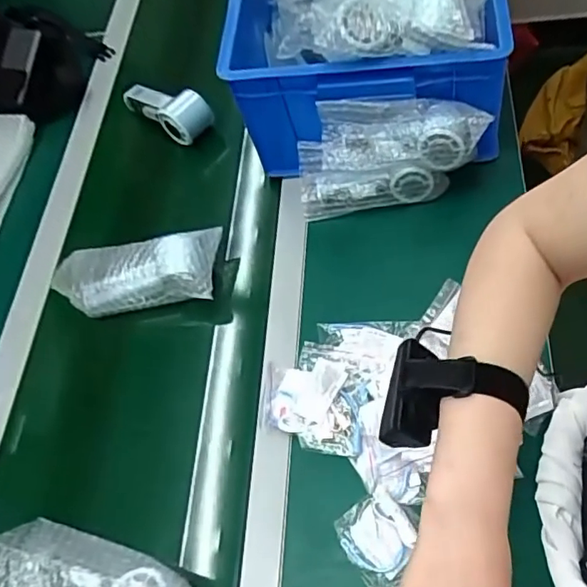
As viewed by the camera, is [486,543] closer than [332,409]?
Yes

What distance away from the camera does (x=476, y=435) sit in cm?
29.0

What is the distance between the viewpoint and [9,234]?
2.984 feet

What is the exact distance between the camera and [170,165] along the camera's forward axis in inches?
41.54

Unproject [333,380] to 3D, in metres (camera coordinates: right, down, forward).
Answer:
(0.050, 0.101, 0.607)

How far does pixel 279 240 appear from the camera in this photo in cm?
88.3

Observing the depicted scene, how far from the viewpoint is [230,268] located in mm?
811

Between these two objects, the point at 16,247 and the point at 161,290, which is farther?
the point at 16,247

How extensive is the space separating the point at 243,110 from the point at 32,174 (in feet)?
1.224

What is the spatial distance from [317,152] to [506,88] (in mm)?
253

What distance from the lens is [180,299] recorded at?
730 mm

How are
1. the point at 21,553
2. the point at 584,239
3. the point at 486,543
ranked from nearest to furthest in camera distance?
1. the point at 486,543
2. the point at 584,239
3. the point at 21,553

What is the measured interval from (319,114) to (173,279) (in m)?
0.265

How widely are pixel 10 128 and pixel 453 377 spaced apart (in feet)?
2.910

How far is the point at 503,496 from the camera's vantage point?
0.895 feet

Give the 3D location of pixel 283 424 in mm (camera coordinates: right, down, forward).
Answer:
(-6, 149, 599)

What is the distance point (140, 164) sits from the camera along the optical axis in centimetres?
108.7

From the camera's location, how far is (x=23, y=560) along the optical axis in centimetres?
53.6

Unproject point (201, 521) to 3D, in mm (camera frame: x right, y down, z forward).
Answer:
(-95, 252, 596)

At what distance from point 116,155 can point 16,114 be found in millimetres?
154

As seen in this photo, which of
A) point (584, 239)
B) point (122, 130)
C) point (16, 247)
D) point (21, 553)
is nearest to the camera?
point (584, 239)

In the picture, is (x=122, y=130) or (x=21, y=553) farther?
(x=122, y=130)

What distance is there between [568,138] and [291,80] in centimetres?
122.6
